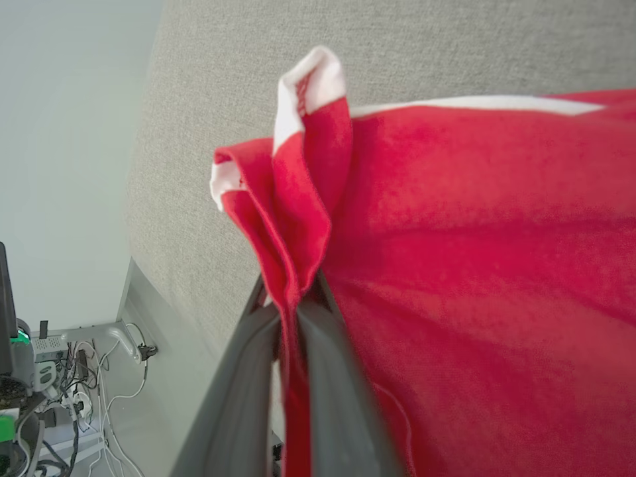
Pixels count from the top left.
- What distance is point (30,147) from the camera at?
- That's 0.777 meters.
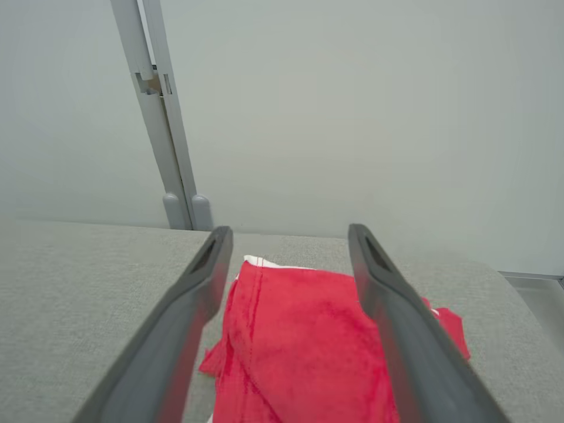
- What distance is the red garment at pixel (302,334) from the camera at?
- That's 0.251 meters.
